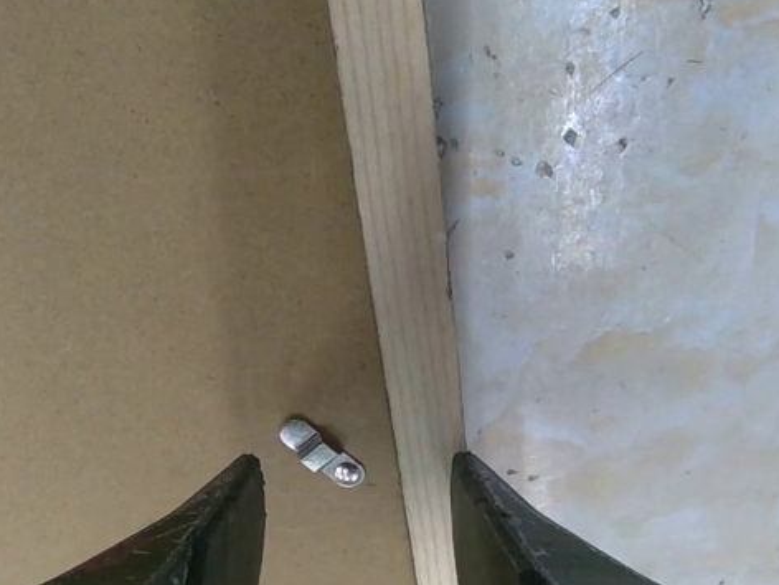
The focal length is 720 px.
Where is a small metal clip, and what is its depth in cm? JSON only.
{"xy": [301, 437], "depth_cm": 16.3}
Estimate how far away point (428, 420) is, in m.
0.163
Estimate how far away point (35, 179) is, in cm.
13.6
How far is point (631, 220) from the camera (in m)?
0.144
